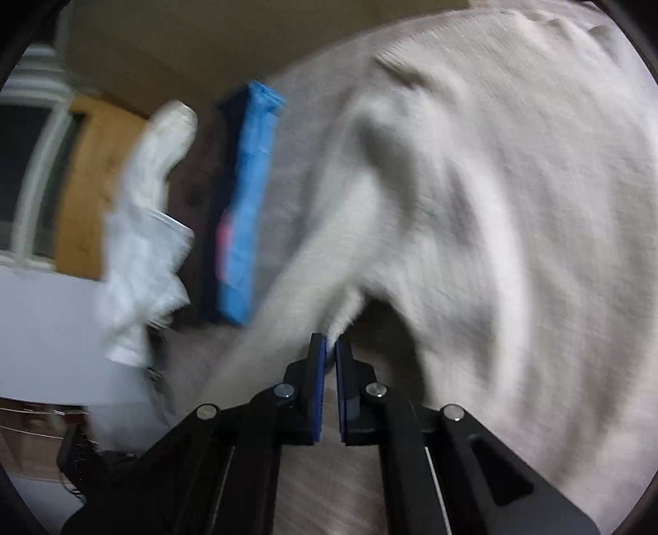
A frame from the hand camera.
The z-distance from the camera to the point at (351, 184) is 14.9 centimetres.
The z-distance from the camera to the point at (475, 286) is 9.3 centimetres.
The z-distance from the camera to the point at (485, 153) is 10.0 centimetres.
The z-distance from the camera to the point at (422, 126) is 11.9 centimetres.
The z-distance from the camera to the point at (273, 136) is 21.2 centimetres.
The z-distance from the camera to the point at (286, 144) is 20.1 centimetres.
